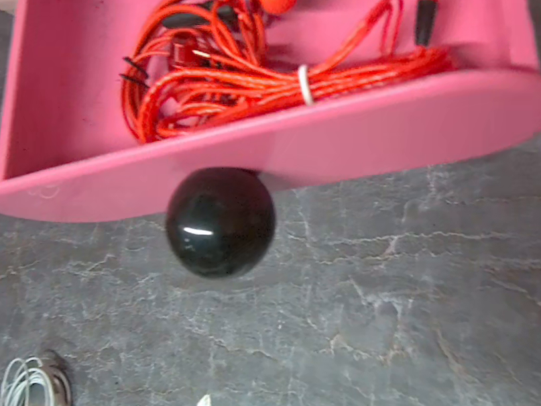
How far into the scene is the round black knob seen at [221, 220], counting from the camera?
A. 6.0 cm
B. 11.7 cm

B. 11.7 cm

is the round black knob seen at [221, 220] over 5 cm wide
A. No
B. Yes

A. No

